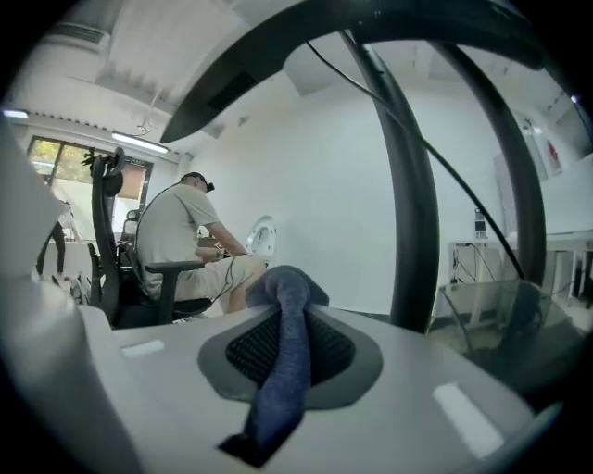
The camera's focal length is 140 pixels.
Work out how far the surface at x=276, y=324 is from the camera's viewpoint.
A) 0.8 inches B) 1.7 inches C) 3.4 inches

C

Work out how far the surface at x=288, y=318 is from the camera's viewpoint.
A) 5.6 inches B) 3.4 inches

B

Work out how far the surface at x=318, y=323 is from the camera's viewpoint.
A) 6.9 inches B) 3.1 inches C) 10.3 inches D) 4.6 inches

B

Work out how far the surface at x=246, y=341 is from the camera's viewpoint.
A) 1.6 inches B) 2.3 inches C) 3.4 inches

B

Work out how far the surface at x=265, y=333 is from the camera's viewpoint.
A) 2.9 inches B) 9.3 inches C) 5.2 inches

A

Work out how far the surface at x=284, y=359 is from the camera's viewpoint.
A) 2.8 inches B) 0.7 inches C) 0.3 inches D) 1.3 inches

A

